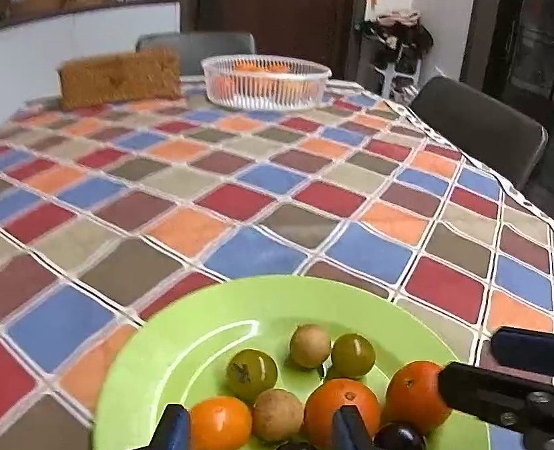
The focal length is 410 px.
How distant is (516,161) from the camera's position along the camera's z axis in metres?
0.591

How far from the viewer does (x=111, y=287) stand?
297 mm

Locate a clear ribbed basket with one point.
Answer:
[266, 85]

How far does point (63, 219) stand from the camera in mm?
383

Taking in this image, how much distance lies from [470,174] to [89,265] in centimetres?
54.1

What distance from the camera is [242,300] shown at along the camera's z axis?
27.2 centimetres

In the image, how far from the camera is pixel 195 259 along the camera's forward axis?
335mm

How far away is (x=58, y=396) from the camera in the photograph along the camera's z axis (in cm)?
20.7

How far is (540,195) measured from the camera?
57.78 inches

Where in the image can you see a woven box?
(119,79)

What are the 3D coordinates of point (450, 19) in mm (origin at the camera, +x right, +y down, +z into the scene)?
(839, -1060, 1728)

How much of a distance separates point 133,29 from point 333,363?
1.791 metres

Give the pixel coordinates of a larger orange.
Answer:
[364, 403]

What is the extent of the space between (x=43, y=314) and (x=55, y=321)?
0.015 meters

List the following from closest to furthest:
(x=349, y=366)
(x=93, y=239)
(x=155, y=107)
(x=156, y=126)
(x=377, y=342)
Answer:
(x=349, y=366) → (x=377, y=342) → (x=93, y=239) → (x=156, y=126) → (x=155, y=107)

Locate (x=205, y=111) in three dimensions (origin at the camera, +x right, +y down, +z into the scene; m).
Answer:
(-0.127, -0.214, 0.735)

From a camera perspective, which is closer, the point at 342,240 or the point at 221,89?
the point at 342,240

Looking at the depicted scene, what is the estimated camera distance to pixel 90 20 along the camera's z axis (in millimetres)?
1505

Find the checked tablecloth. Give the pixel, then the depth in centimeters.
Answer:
(106, 205), 40.9 centimeters

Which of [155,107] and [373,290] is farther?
[155,107]

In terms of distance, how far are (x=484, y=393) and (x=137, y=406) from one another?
0.556 ft
